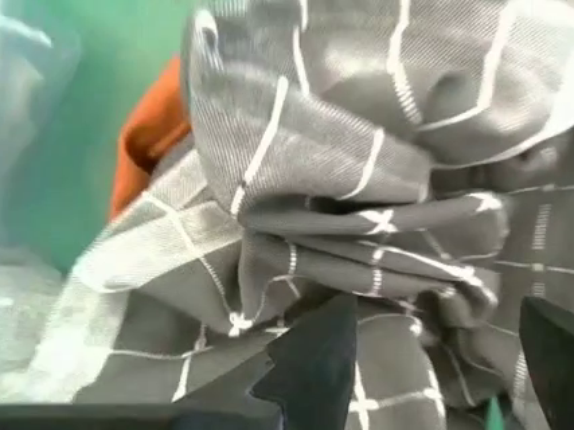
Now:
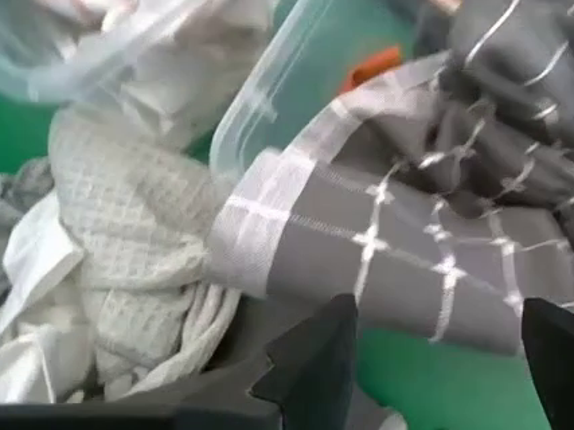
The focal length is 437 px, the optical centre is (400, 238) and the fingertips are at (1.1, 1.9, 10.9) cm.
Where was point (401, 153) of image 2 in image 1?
[198, 326]
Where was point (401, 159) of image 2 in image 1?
[199, 329]
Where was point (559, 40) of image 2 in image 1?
[370, 129]
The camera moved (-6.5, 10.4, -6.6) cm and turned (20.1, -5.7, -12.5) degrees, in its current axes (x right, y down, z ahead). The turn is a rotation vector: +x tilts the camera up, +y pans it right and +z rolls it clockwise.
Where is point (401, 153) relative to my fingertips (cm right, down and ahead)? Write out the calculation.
Match in image 1: (198, 326)
Lens distortion: small
Without the rotation = (198, 326) rotated by (-20.1, 5.7, 12.5) degrees = (195, 447)
Parallax in y = 447 - 153 = 294 px
Pixels from centre = 447 - 238 = 209 px
Depth = (focal length * move down - pixels from centre * move ahead) / parallax = (437 * 10.4 - 209 * (-6.6)) / 294 = (4544.8 - (-1379.4)) / 294 = 5924.2 / 294 = 20.2 cm
Right of the camera = (x - centre x) * depth / focal length = (401 - 400) * 20.2 / 437 = 0.0 cm
Down from the camera = (y - centre y) * depth / focal length = (153 - 238) * 20.2 / 437 = -3.9 cm
Offset = (right, down, depth) - fingertips = (0.0, -3.9, 20.2) - (1.1, 1.9, 10.9) = (-1.1, -5.8, 9.3) cm
Is that point where the fingertips would close? no
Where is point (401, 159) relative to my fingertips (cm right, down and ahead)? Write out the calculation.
Match in image 1: (199, 329)
Lens distortion: small
Without the rotation = (199, 329) rotated by (-20.1, 5.7, 12.5) degrees = (195, 451)
Parallax in y = 451 - 159 = 292 px
Pixels from centre = 451 - 238 = 213 px
Depth = (focal length * move down - pixels from centre * move ahead) / parallax = (437 * 10.4 - 213 * (-6.6)) / 292 = (4544.8 - (-1405.8)) / 292 = 5950.6 / 292 = 20.4 cm
Right of the camera = (x - centre x) * depth / focal length = (401 - 400) * 20.4 / 437 = 0.0 cm
Down from the camera = (y - centre y) * depth / focal length = (159 - 238) * 20.4 / 437 = -3.7 cm
Offset = (right, down, depth) - fingertips = (0.0, -3.7, 20.4) - (1.1, 1.9, 10.9) = (-1.1, -5.6, 9.5) cm
Is that point where the fingertips would close? no
